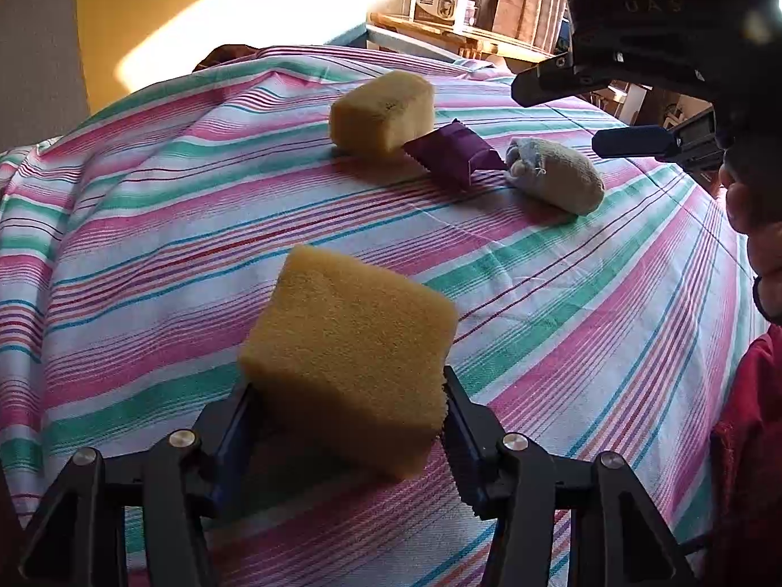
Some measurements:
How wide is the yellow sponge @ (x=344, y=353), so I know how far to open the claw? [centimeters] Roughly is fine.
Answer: 6 cm
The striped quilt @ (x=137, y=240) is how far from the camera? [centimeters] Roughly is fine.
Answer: 17 cm
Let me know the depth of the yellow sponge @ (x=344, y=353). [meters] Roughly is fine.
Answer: 0.09 m
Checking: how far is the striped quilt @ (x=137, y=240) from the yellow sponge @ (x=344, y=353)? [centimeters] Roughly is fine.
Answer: 14 cm
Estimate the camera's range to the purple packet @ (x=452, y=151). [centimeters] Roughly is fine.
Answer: 21 cm
